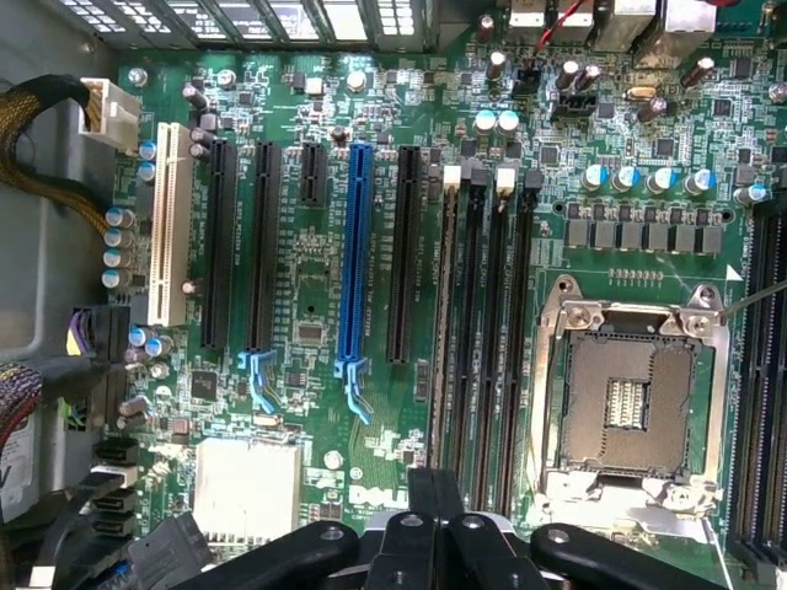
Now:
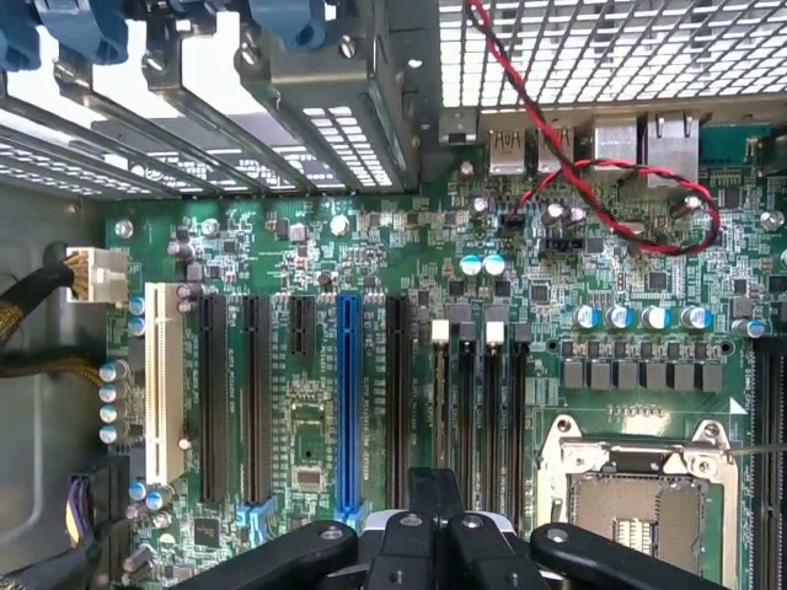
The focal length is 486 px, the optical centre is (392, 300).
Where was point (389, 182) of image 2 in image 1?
[411, 31]
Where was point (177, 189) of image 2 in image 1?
[196, 34]
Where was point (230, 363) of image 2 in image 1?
[238, 215]
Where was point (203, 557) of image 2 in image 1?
[199, 410]
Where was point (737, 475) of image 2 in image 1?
[728, 339]
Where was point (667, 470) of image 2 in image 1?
[662, 331]
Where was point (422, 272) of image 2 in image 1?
[435, 130]
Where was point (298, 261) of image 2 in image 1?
[313, 115]
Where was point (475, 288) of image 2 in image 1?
[486, 148]
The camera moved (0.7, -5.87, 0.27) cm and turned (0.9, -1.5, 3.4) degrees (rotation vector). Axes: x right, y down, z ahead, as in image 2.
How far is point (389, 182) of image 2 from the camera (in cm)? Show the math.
In image 1: (411, 31)
Lens distortion: small
With the camera's turn undone = (411, 31) rotated by (-0.9, 1.5, -3.4) degrees = (408, 40)
Shift in y = 40 - 182 = -142 px
Pixels from centre = 40 - 300 = -260 px
Depth = (focal length * move down - pixels from centre * move ahead) / shift = (486 * (-5.87) - (-260) * 0.27) / (-142) = (-2852.82 - (-70.2)) / (-142) = -2782.62 / (-142) = 19.6 cm
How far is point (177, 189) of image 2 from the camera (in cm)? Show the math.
In image 1: (196, 34)
Lens distortion: small
With the camera's turn undone = (196, 34) rotated by (-0.9, 1.5, -3.4) degrees = (197, 58)
Shift in y = 58 - 189 = -131 px
Pixels from centre = 58 - 300 = -242 px
Depth = (focal length * move down - pixels from centre * move ahead) / shift = (486 * (-5.87) - (-242) * 0.27) / (-131) = (-2852.82 - (-65.34)) / (-131) = -2787.48 / (-131) = 21.3 cm
